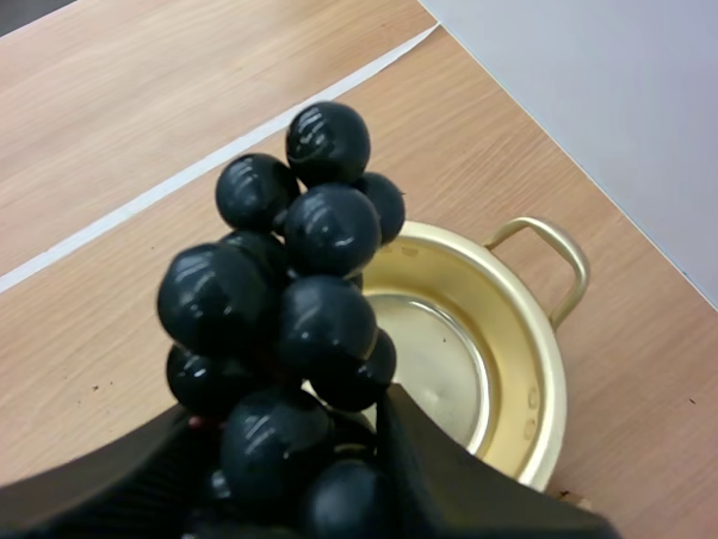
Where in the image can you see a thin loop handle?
[551,254]

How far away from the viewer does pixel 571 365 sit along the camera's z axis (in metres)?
0.288

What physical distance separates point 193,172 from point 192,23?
0.150 metres

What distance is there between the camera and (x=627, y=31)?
369mm

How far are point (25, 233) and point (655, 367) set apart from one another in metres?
0.442

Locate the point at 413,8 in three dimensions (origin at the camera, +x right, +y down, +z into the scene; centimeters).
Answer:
(4.6, -22.0, 39.2)

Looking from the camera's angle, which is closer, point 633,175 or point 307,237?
point 307,237

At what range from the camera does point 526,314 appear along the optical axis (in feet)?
0.737

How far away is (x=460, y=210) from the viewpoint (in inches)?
12.89

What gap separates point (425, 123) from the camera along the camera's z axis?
0.354m

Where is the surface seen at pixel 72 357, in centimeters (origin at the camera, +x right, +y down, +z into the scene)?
(-19.2, 5.9, 30.5)

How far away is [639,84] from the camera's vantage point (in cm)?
35.2

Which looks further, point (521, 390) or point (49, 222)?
point (49, 222)

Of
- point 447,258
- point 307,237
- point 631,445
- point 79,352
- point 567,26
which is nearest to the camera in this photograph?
point 307,237

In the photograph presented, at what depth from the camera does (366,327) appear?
0.094 metres

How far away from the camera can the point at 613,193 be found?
32.5 centimetres

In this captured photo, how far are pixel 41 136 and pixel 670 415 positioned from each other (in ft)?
1.610

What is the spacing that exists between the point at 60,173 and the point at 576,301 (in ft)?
1.219
